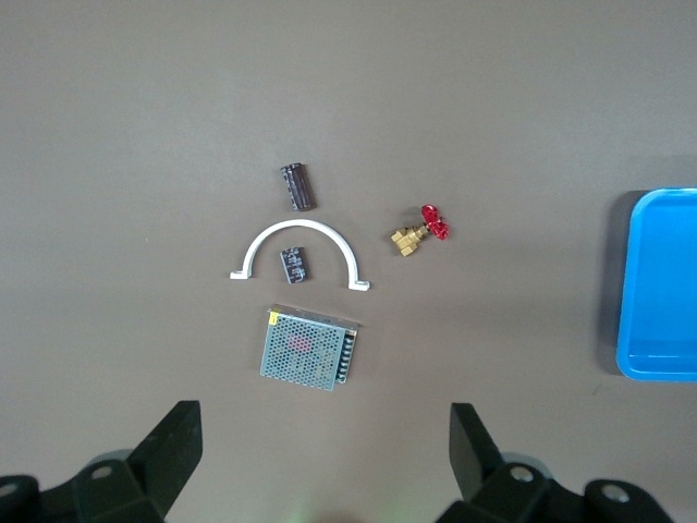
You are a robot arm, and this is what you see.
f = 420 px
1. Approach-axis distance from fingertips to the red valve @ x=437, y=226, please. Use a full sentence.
In the gripper's forward direction, the gap from the tips to the red valve @ x=437, y=226 measures 0.400 metres.
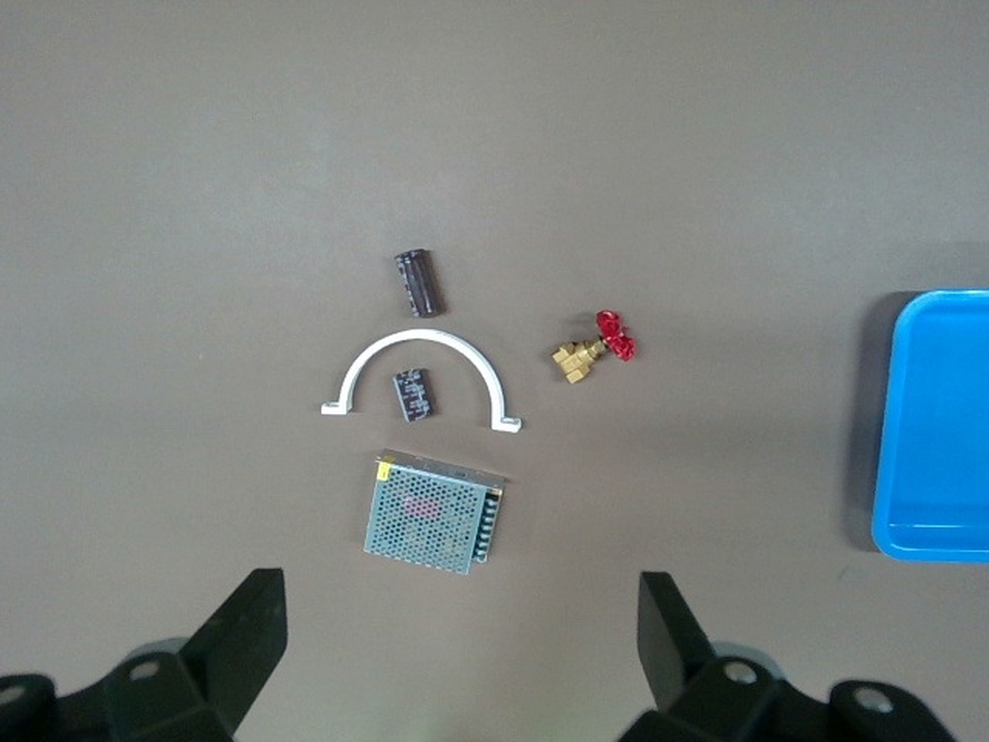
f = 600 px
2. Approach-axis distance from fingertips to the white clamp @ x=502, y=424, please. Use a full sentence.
In the gripper's forward direction, the gap from the tips to the white clamp @ x=502, y=424 measures 0.427 metres.
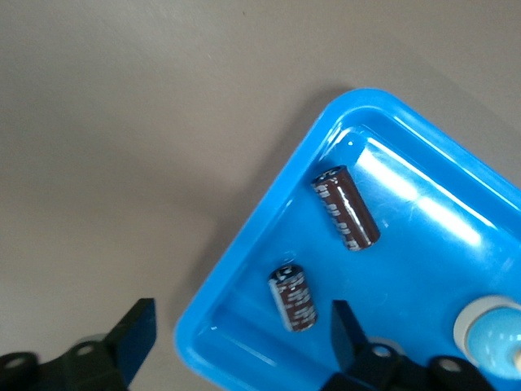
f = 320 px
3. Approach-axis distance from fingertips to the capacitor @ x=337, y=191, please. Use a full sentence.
In the gripper's forward direction, the gap from the tips to the capacitor @ x=337, y=191 measures 0.067 metres.
